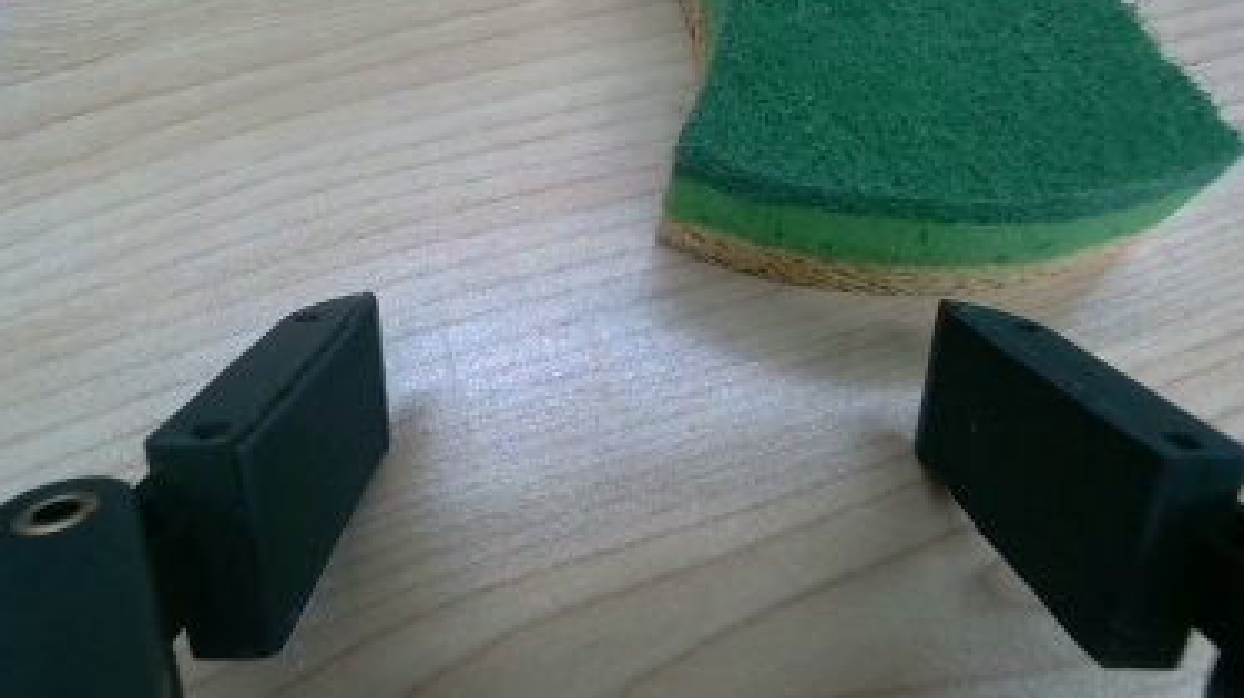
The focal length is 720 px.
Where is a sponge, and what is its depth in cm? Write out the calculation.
Position in the image: (929, 84)
Edge pixels: (700, 98), (1209, 98)
Size in the image = 1209 - 700 = 509 px
True size ≈ 7.0 cm
Depth = focal length × true size / size in the image = 720 × 7.0 / 509 = 9.9 cm
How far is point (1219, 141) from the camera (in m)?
0.096
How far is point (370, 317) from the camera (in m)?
0.086
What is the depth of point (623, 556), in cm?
9.8
